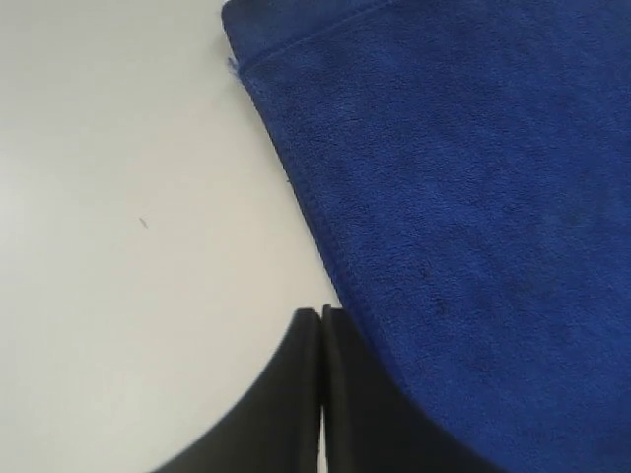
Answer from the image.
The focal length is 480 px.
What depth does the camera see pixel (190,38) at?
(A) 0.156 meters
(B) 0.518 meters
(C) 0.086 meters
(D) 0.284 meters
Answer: (D) 0.284 meters
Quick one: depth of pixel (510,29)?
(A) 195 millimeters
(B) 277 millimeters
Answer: (B) 277 millimeters
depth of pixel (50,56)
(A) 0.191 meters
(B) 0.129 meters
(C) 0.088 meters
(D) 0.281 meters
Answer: (D) 0.281 meters
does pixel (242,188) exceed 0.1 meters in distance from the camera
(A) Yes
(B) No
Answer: (A) Yes
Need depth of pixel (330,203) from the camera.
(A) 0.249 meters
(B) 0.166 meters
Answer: (A) 0.249 meters
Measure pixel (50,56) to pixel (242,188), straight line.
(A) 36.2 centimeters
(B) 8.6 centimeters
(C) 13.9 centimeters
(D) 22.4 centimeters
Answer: (C) 13.9 centimeters
